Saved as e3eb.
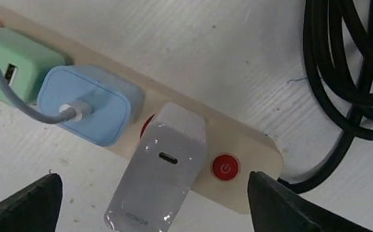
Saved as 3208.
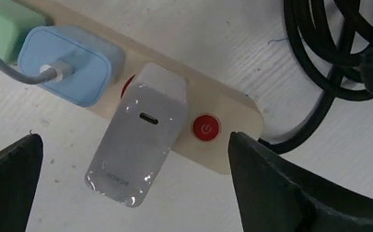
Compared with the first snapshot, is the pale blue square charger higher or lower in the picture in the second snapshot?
higher
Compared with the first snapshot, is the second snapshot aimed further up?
no
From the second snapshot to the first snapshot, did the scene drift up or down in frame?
down
